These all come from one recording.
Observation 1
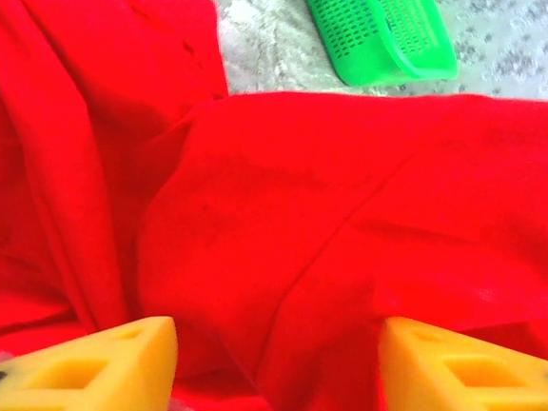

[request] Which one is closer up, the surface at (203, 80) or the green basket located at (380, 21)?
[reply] surface at (203, 80)
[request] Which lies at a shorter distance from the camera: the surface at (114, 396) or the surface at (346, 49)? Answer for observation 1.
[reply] surface at (114, 396)
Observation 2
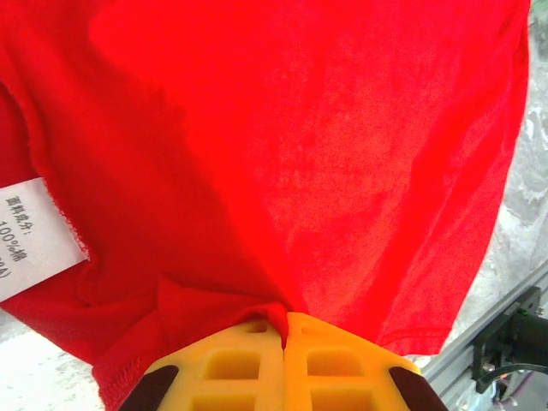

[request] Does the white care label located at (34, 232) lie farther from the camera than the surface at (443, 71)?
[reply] No
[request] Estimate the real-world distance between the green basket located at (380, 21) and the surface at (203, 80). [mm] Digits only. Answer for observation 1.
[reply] 235
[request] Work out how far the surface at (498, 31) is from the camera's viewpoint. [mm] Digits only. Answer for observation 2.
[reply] 276
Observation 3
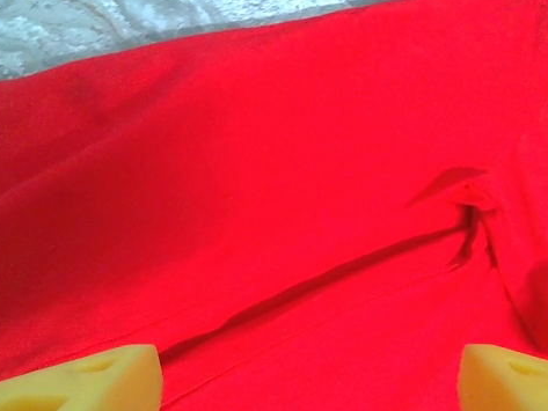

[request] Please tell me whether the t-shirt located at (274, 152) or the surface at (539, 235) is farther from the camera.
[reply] surface at (539, 235)
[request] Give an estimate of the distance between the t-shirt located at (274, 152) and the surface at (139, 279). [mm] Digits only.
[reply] 74
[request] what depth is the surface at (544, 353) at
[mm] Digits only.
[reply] 236
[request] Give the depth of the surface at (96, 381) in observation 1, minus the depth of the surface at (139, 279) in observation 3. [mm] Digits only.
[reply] -105
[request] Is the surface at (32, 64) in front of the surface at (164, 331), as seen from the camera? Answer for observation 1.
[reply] No
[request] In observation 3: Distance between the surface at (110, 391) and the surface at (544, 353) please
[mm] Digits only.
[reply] 242
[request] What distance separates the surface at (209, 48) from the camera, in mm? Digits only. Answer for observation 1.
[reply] 325
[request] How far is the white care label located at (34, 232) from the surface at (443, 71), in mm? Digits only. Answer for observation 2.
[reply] 258
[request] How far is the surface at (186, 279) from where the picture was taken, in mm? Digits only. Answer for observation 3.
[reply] 175
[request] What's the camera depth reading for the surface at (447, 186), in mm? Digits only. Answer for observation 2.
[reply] 249
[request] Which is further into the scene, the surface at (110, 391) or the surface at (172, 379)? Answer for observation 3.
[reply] surface at (172, 379)
